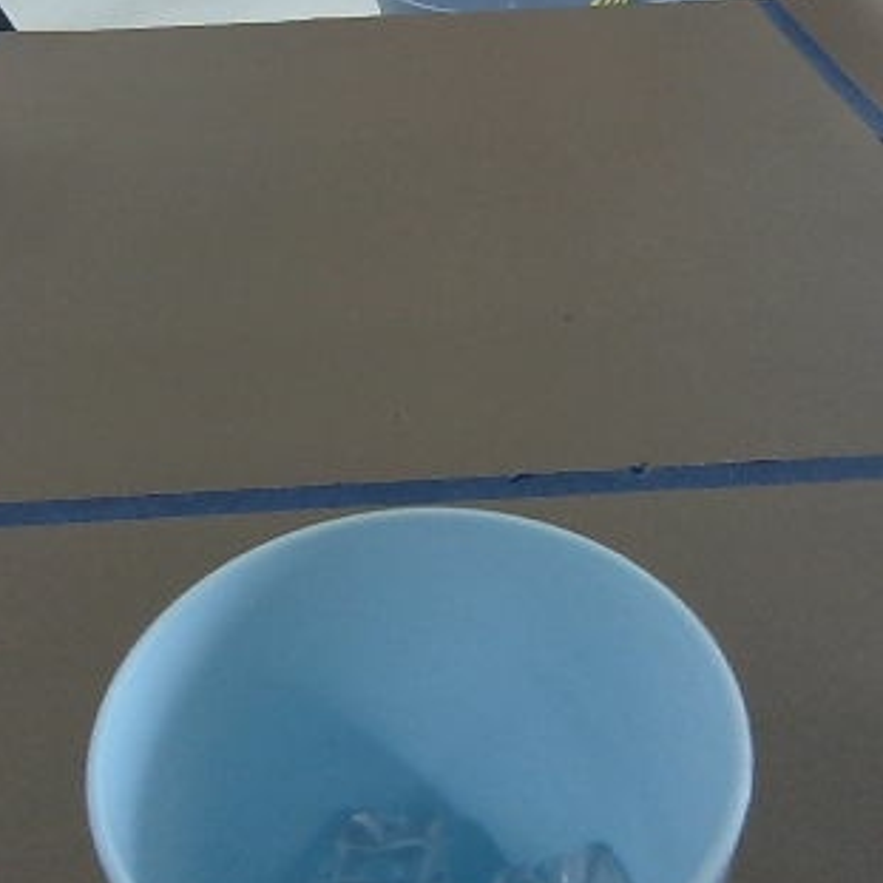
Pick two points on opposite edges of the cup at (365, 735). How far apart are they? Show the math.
Actual span ≈ 8.6 cm
Opposite edges: (95, 735), (748, 735)
Span in the image = 748 - 95 = 653 px
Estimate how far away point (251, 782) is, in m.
0.196
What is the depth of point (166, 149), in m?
0.533
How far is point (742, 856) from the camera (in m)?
0.236
